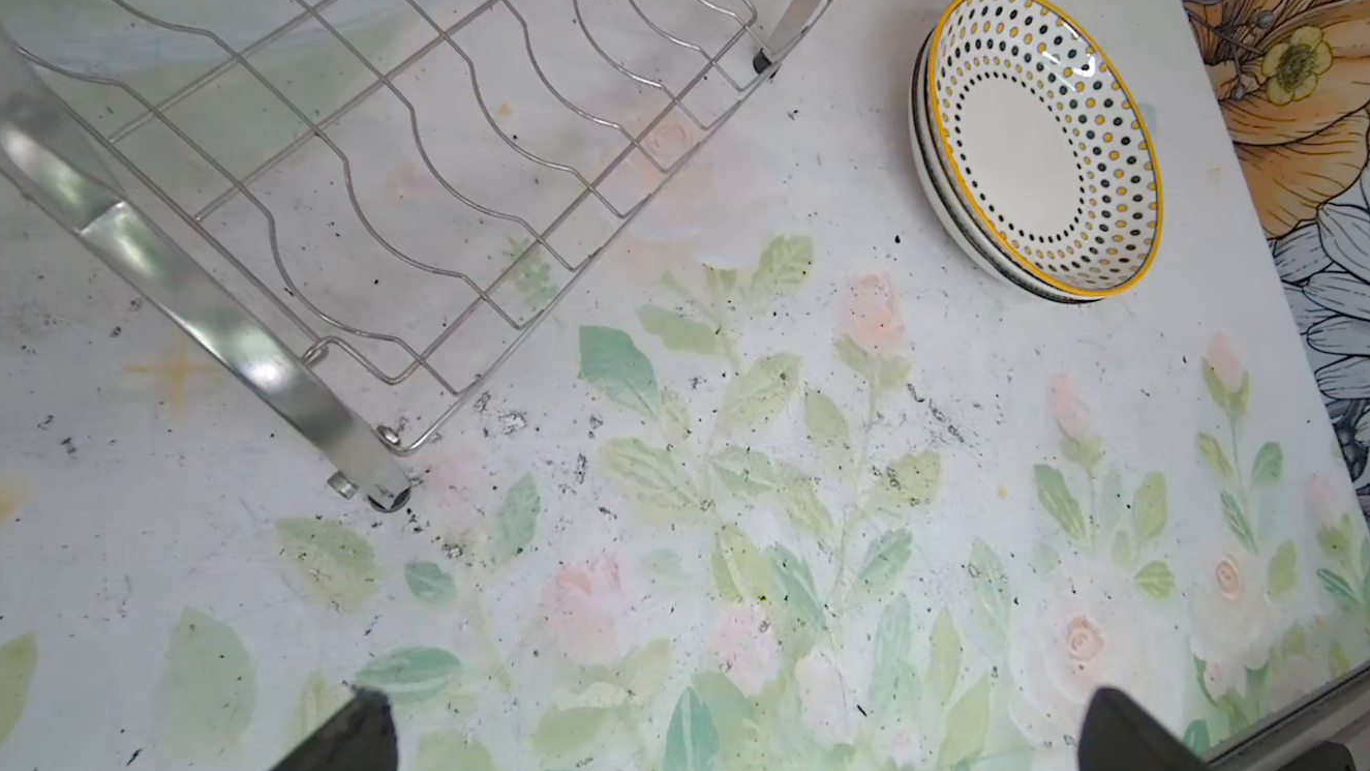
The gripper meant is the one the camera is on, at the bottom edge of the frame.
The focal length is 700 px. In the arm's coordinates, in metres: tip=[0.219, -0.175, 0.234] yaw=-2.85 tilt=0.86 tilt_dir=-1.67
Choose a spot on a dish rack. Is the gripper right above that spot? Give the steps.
Dish rack: pixel (253, 121)
Spot straight below the gripper: (533, 631)
Offset right in the image ≈ -0.133 m
Offset up in the image ≈ 0.197 m
Image right, in the arm's axes = (cos(yaw), sin(yaw)) = (cos(-2.85), sin(-2.85)) = (-0.958, -0.287)
Image up, in the arm's axes = (-sin(yaw), cos(yaw)) = (0.287, -0.958)
Move = offset right × image right + offset up × image up = -0.133 × (-0.958, -0.287) + 0.197 × (0.287, -0.958) = (0.184, -0.151) m
New position = tip + move = (0.219, -0.175) + (0.184, -0.151) = (0.403, -0.326) m
Distance to move = √(0.184² + (-0.151)²) = 0.238 m
Lined up (within 0.02 m)? 0.238 ≥ 0.02, so no
